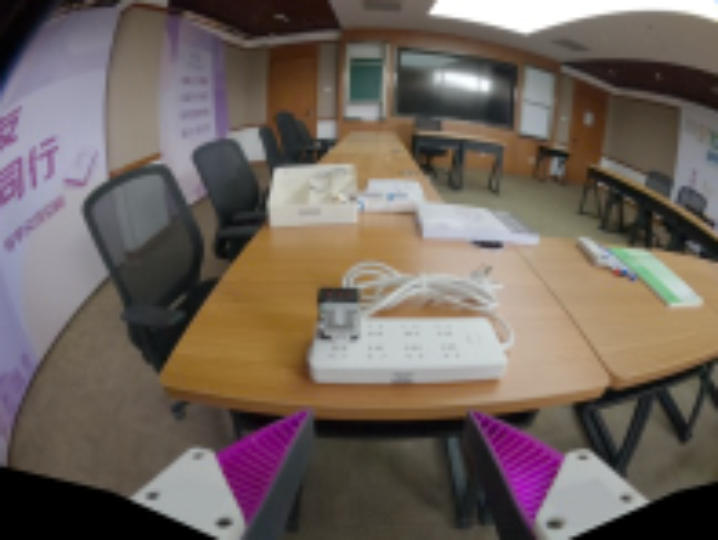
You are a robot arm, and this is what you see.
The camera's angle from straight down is 61 deg.
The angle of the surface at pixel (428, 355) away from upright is 89 deg.
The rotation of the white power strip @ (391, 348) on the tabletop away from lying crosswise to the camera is 2 deg.
